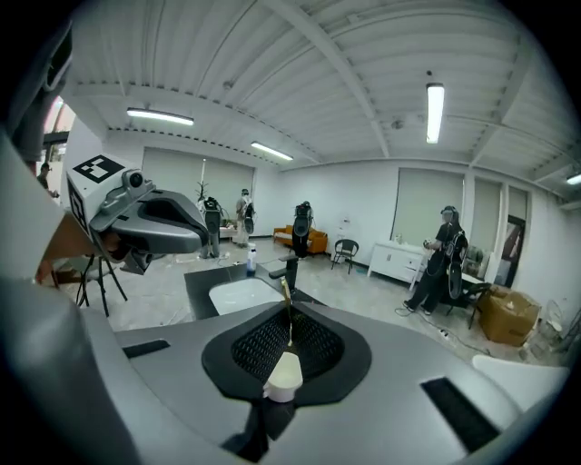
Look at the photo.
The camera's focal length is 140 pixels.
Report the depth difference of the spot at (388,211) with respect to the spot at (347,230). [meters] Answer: -0.60
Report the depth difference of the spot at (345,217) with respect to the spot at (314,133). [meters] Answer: 0.85
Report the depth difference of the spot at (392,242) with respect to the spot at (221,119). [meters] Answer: 0.61
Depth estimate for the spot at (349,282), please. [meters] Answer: 2.29
